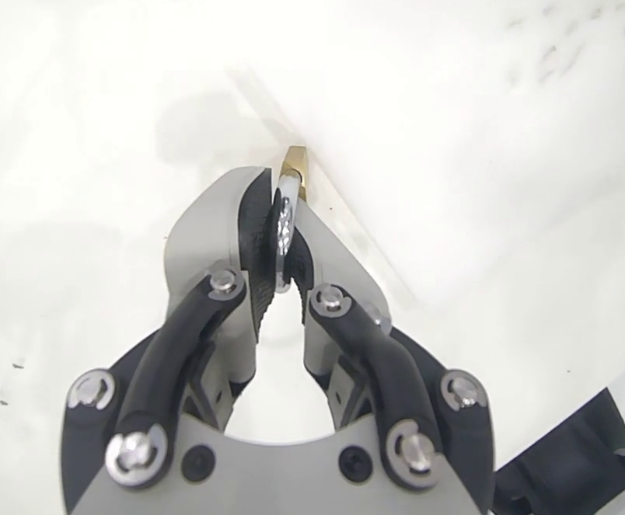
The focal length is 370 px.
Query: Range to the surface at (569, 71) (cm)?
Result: 16.7 centimetres
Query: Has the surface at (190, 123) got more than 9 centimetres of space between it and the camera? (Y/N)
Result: Y
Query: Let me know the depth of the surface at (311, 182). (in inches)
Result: 6.5 inches
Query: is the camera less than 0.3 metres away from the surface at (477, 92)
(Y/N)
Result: Y
